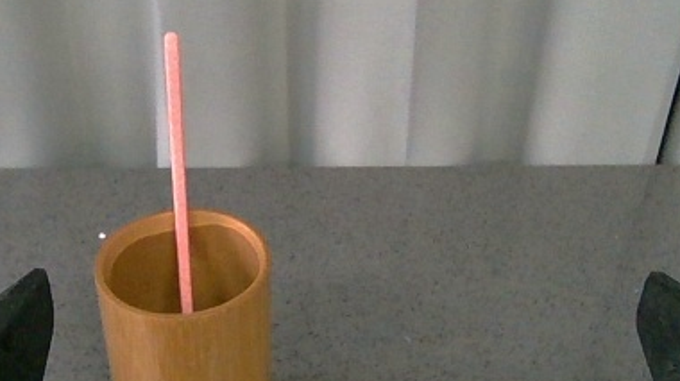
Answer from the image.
> Compute the lateral displacement of the cup at (190, 372) from the center of the fingertips.
0.046 metres left, more or less.
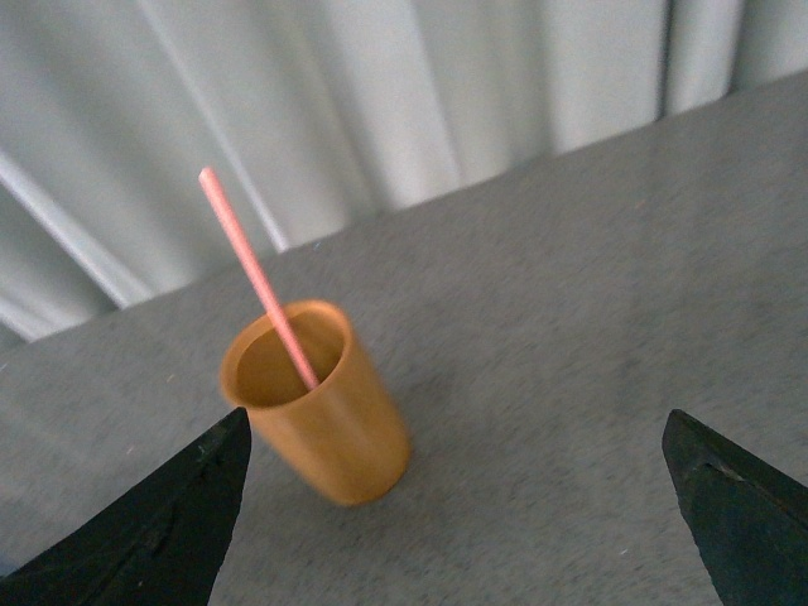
> Compute the lateral displacement of the cup at (341, 432) from the center of the fingertips.
0.045 metres left, more or less.
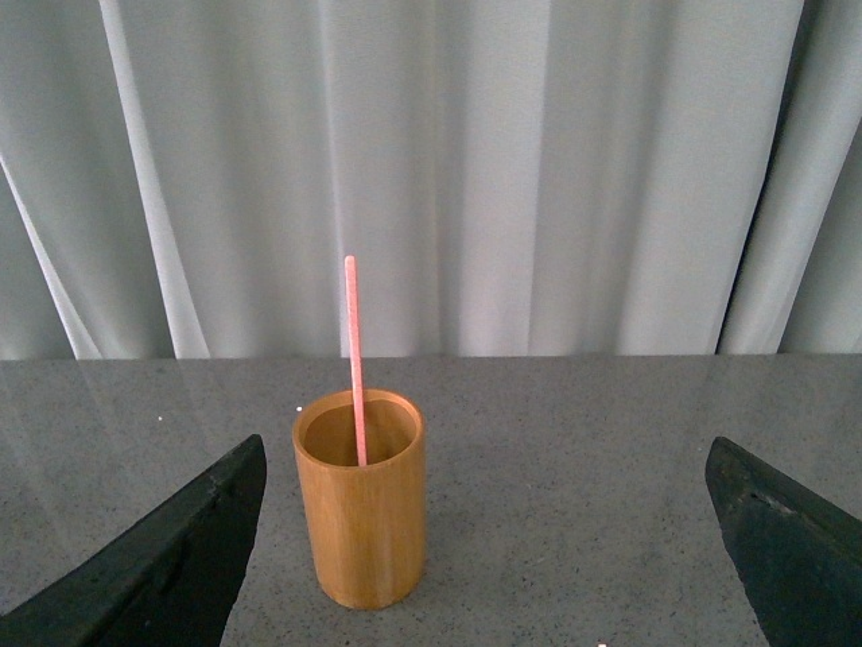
> Compute the lateral displacement of the cup at (364, 511) from the center of the fingertips.
0.049 metres left, more or less.
